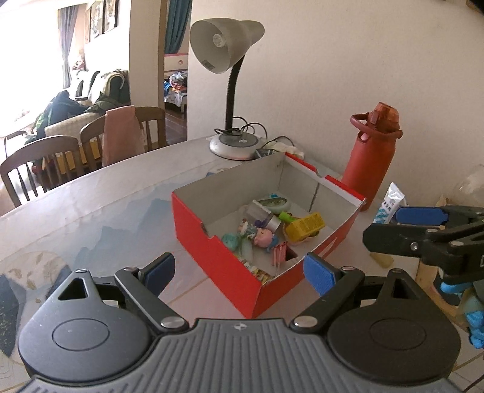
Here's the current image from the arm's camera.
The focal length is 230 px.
Q: If a zoomed-in crop is centered on the tube and I want it on the yellow block at (305, 225) instead, which way do I slide the crop, right or left?
A: left
Q: Suppose the yellow block at (305, 225) slid a tiny bit right within the picture. Would its on-screen distance from the tube grow?
A: no
